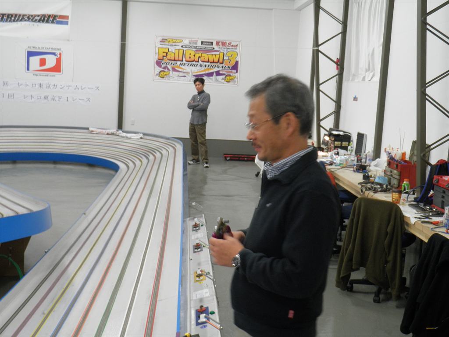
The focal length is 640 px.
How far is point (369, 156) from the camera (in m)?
8.105
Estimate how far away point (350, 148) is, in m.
8.792
